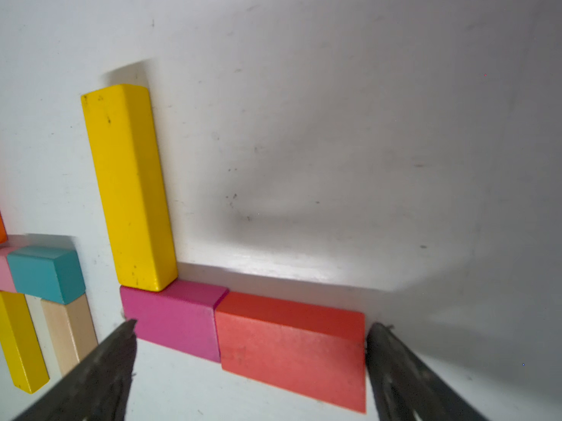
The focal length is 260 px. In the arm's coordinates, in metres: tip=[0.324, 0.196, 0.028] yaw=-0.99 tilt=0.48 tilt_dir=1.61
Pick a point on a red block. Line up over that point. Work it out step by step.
Red block: pixel (293, 345)
Spot straight below the gripper: (267, 318)
Gap right in the picture ≈ 0.010 m
Gap up in the picture ≈ -0.008 m
Picture right, in the arm's axes = (cos(yaw), sin(yaw)) = (cos(-0.99), sin(-0.99)) = (0.549, -0.836)
Picture up, in the arm's axes = (-sin(yaw), cos(yaw)) = (0.836, 0.549)
Move = gap right × picture right + gap up × picture up = 0.010 × (0.549, -0.836) + (-0.008) × (0.836, 0.549) = (-0.001, -0.013) m
Goal = tip + move = (0.324, 0.196) + (-0.001, -0.013) = (0.323, 0.183) m
Length of the move = √((-0.001)² + (-0.013)²) = 0.013 m
Already lined up (within 0.02 m)? 0.013 < 0.02, so yes
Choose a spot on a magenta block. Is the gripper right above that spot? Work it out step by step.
Magenta block: pixel (173, 313)
Spot straight below the gripper: (267, 318)
Gap right in the picture ≈ -0.047 m
Gap up in the picture ≈ -0.011 m
Picture right, in the arm's axes = (cos(yaw), sin(yaw)) = (cos(-0.99), sin(-0.99)) = (0.549, -0.836)
Picture up, in the arm's axes = (-sin(yaw), cos(yaw)) = (0.836, 0.549)
Move = gap right × picture right + gap up × picture up = -0.047 × (0.549, -0.836) + (-0.011) × (0.836, 0.549) = (-0.035, 0.033) m
Goal = tip + move = (0.324, 0.196) + (-0.035, 0.033) = (0.289, 0.229) m
Length of the move = √((-0.035)² + 0.033²) = 0.048 m
Lined up (within 0.02 m)? 0.048 ≥ 0.02, so no
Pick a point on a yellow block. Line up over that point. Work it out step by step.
Yellow block: pixel (117, 110)
Spot straight below the gripper: (267, 318)
Gap right in the picture ≈ -0.067 m
Gap up in the picture ≈ 0.077 m
Picture right, in the arm's axes = (cos(yaw), sin(yaw)) = (cos(-0.99), sin(-0.99)) = (0.549, -0.836)
Picture up, in the arm's axes = (-sin(yaw), cos(yaw)) = (0.836, 0.549)
Move = gap right × picture right + gap up × picture up = -0.067 × (0.549, -0.836) + 0.077 × (0.836, 0.549) = (0.028, 0.098) m
Goal = tip + move = (0.324, 0.196) + (0.028, 0.098) = (0.352, 0.294) m
Length of the move = √(0.028² + 0.098²) = 0.102 m
Already lined up (within 0.02 m)? 0.102 ≥ 0.02, so no
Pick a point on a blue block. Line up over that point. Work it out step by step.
Blue block: pixel (46, 269)
Spot straight below the gripper: (267, 318)
Gap right in the picture ≈ -0.146 m
Gap up in the picture ≈ -0.011 m, after correcting for the viewing angle (in raw pixels, the point is above the landing spot)
Picture right, in the arm's axes = (cos(yaw), sin(yaw)) = (cos(-0.99), sin(-0.99)) = (0.549, -0.836)
Picture up, in the arm's axes = (-sin(yaw), cos(yaw)) = (0.836, 0.549)
Move = gap right × picture right + gap up × picture up = -0.146 × (0.549, -0.836) + (-0.011) × (0.836, 0.549) = (-0.089, 0.116) m
Goal = tip + move = (0.324, 0.196) + (-0.089, 0.116) = (0.235, 0.312) m
Length of the move = √((-0.089)² + 0.116²) = 0.146 m
Already lined up (within 0.02 m)? 0.146 ≥ 0.02, so no
